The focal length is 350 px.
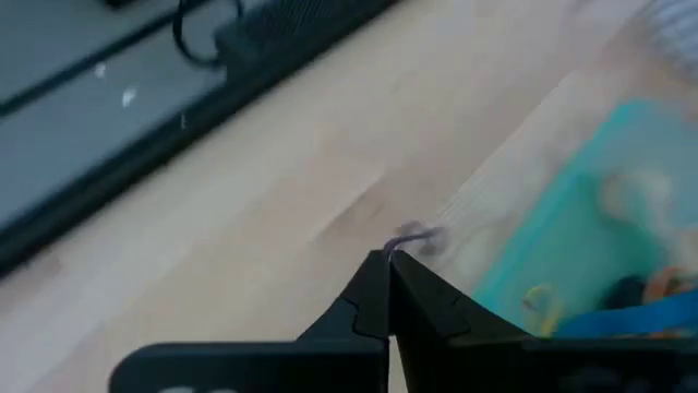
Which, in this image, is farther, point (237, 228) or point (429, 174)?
point (429, 174)

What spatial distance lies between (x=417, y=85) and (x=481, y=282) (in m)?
0.162

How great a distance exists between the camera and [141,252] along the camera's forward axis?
0.223 meters

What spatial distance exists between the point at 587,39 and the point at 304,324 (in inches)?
13.79

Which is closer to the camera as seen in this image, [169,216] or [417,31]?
[169,216]

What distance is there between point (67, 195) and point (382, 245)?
0.203 m

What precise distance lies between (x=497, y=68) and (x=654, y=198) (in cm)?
15.6

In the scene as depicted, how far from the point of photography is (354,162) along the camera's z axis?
25.8cm

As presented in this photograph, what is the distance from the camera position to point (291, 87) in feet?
0.919

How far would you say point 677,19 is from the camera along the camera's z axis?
31.4 cm

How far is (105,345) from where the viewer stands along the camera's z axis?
0.201 metres

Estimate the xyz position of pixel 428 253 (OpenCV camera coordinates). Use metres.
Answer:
(0.051, 0.036, 0.236)

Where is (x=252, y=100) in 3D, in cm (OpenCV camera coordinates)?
(-7.6, -7.6, 27.1)

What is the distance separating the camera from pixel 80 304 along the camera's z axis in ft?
0.685

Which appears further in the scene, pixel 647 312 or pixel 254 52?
pixel 254 52

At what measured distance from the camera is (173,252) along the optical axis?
224 mm

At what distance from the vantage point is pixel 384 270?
0.089 metres
